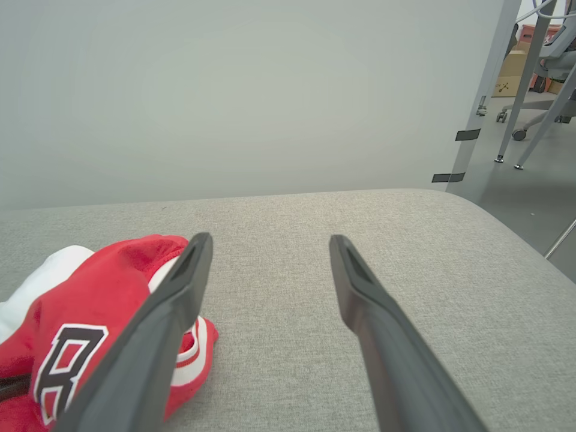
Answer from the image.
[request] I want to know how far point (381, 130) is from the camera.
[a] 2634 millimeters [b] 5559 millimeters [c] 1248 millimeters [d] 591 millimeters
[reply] [d] 591 millimeters
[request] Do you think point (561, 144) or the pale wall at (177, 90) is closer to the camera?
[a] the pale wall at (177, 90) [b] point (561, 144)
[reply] [a] the pale wall at (177, 90)
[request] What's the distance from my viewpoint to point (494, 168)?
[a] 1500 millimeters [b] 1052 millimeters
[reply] [a] 1500 millimeters
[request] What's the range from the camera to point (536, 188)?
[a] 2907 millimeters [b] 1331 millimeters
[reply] [b] 1331 millimeters
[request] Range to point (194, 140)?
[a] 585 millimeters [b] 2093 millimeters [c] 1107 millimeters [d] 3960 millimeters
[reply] [a] 585 millimeters
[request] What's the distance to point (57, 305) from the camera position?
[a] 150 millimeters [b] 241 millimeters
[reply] [a] 150 millimeters
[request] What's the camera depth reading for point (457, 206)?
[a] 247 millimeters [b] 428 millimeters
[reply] [b] 428 millimeters
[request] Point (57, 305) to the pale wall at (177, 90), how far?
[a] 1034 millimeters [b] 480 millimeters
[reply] [b] 480 millimeters
